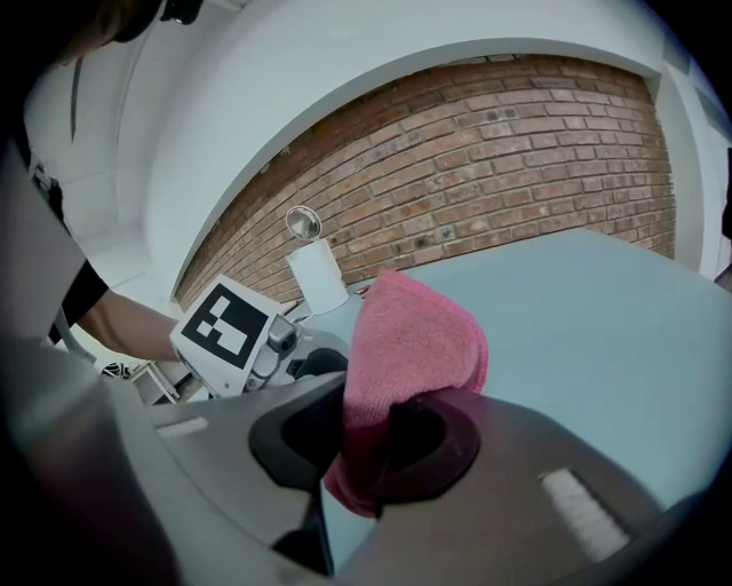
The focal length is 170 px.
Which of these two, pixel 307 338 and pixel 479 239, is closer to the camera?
pixel 307 338

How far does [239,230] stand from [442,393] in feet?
4.004

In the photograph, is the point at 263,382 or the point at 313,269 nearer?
the point at 263,382

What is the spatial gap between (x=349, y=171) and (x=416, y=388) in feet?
2.305

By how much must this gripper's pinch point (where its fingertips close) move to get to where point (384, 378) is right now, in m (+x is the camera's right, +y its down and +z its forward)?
(0.014, -0.011, -0.032)

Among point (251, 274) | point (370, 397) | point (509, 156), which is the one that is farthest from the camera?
point (251, 274)

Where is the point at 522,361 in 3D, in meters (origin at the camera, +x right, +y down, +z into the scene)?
(0.177, 0.086, 0.153)

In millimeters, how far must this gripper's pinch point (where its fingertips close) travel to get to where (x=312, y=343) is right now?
86

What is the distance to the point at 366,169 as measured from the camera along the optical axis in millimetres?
556

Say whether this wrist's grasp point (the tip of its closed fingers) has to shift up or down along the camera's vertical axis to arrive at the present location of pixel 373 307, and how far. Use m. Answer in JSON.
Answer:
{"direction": "up", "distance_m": 0.040}

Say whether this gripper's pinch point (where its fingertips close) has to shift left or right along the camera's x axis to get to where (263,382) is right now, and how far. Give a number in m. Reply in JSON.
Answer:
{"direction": "left", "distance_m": 0.076}

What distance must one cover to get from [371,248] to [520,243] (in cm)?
53.5

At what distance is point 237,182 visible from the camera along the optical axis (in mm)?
636

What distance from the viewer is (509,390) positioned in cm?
13.2

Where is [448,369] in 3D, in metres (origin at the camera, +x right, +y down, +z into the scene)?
(0.039, 0.040, 0.075)

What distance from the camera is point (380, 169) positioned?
21.36 inches

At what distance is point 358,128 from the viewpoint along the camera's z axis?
0.499 metres

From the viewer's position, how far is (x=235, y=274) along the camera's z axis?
3.499 feet

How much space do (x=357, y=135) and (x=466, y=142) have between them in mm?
376

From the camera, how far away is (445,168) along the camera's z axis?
475 millimetres

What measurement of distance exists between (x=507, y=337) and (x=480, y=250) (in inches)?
17.51

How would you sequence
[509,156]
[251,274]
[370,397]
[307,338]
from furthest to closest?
1. [251,274]
2. [509,156]
3. [307,338]
4. [370,397]

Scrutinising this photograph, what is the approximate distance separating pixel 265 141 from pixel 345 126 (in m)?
0.310

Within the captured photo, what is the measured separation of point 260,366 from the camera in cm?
11.7

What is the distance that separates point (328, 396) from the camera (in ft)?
0.235

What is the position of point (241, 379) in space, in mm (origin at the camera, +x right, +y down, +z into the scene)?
(-85, 62, 93)

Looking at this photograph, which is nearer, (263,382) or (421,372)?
(421,372)
